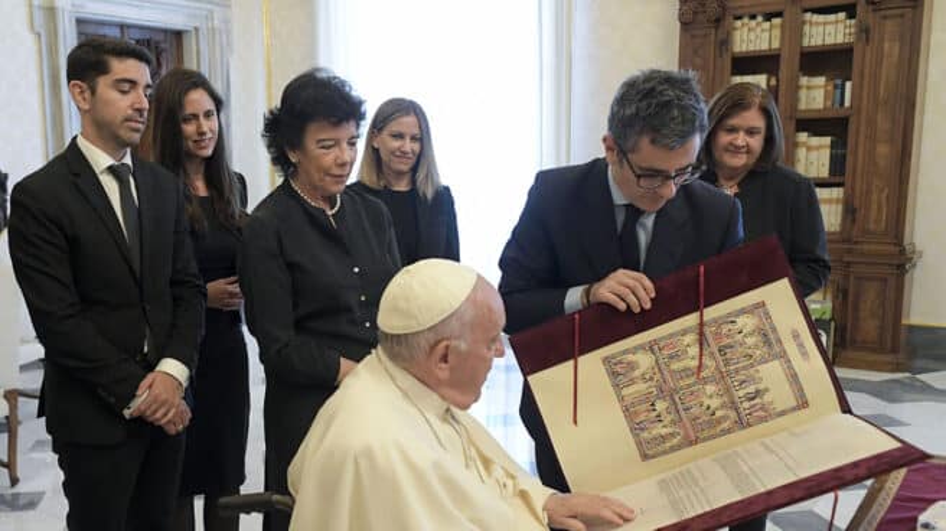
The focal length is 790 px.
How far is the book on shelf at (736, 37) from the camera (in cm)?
543.4
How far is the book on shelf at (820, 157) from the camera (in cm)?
534.0
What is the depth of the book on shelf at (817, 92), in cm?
530.1
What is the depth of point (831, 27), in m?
5.16
